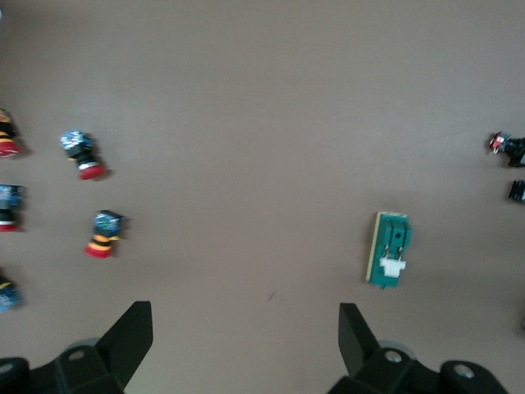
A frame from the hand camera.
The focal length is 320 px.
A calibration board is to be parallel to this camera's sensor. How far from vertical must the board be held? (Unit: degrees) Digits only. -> 86
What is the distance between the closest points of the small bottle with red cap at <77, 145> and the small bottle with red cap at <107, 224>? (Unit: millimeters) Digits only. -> 55
